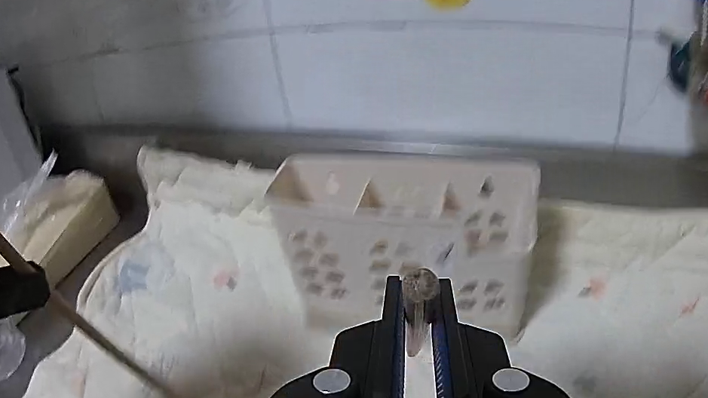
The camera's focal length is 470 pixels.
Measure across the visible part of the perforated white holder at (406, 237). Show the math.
Physical size: about 18.8 cm
Opposite edges: (279, 239), (534, 247)
Apparent size = sqrt((534 - 279)^2 + (247 - 239)^2) = 255 px
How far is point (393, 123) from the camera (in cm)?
45.4
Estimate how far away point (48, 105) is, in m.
0.583
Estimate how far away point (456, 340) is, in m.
0.098
